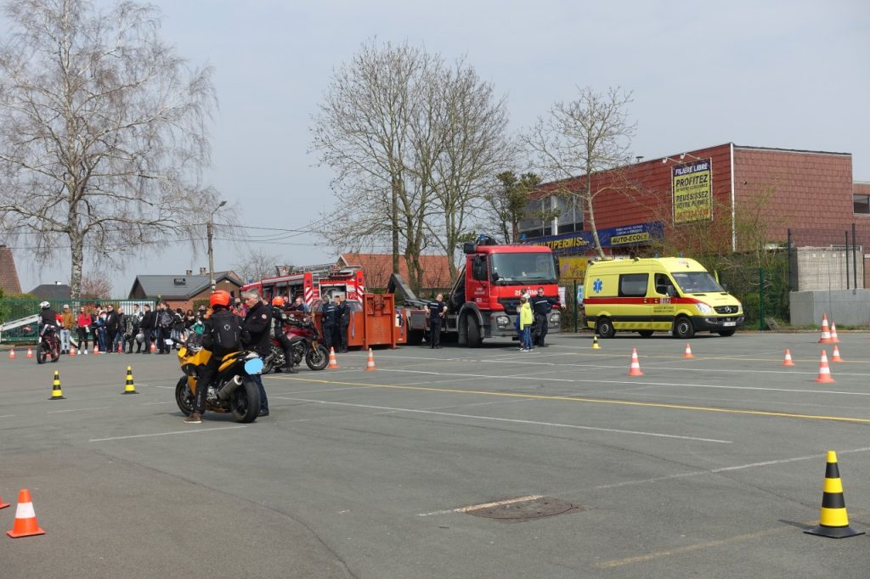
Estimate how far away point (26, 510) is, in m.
6.770
